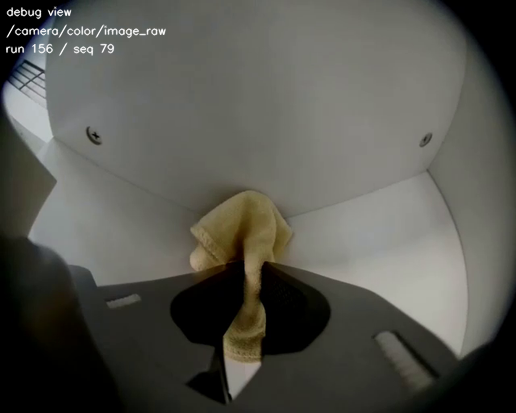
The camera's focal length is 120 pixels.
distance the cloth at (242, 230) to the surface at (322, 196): 77 mm
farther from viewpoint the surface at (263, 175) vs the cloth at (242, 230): the cloth at (242, 230)
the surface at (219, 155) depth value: 65 mm
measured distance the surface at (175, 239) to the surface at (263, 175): 99 mm
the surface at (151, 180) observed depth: 77 mm
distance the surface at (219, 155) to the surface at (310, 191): 75 mm
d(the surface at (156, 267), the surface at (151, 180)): 71 mm
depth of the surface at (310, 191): 97 mm
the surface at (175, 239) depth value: 100 mm
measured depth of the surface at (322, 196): 103 mm
